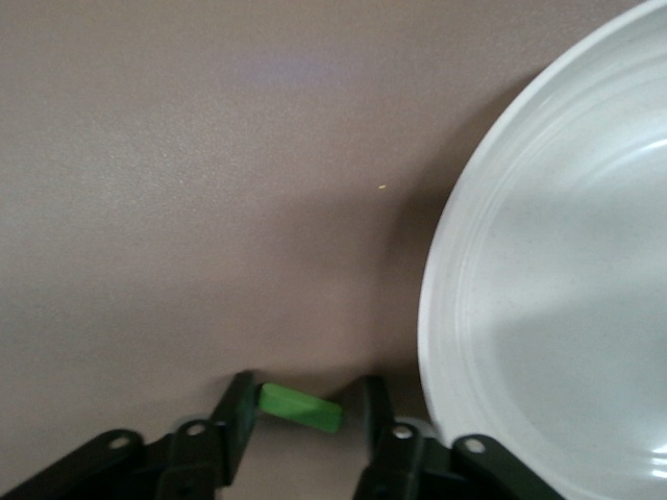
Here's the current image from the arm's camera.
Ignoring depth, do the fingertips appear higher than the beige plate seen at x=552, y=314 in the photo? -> no
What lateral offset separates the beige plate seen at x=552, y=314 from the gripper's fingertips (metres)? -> right by 0.086 m
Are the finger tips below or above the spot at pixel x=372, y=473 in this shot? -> above
